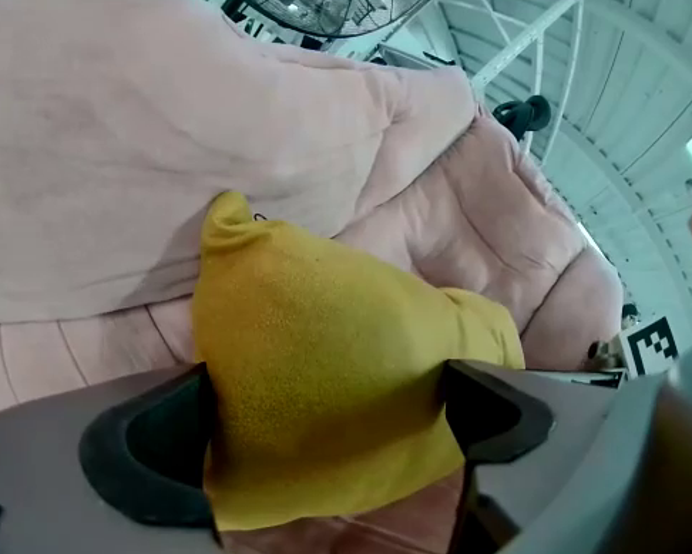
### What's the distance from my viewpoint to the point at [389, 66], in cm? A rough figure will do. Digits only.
22

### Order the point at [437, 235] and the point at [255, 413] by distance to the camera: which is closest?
point at [255, 413]

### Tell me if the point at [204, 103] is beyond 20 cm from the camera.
No.

